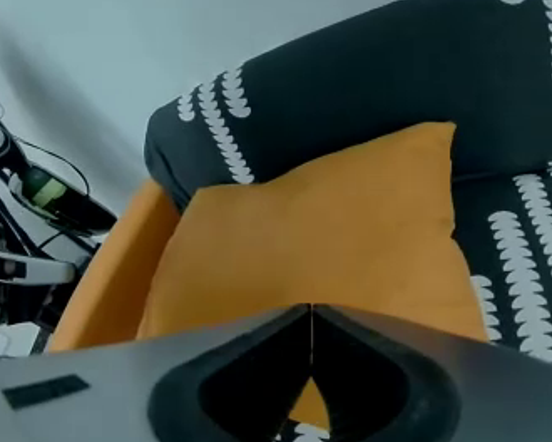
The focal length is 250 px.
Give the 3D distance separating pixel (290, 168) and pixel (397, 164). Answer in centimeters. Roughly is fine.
24 cm
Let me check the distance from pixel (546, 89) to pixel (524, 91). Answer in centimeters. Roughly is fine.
3 cm
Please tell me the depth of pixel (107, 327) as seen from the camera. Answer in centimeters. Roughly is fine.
47 cm
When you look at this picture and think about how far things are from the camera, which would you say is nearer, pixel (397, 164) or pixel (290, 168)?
Pixel (397, 164)
